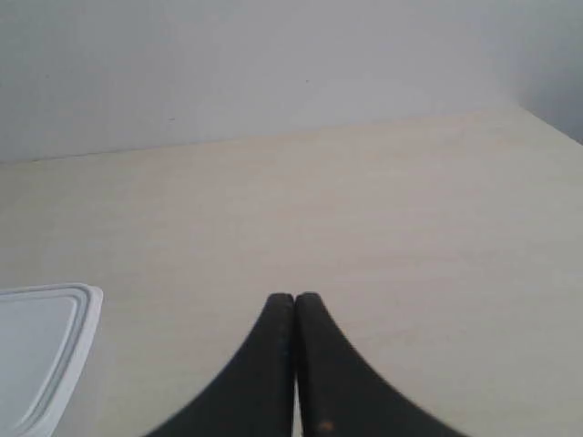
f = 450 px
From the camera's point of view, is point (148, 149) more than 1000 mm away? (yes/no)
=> no
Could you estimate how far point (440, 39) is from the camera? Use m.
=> 0.639 m
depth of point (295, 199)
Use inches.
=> 20.3 in
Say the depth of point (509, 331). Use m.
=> 0.332 m
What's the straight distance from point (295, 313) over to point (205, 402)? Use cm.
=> 3.7 cm
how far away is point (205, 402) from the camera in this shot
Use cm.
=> 6.8 cm
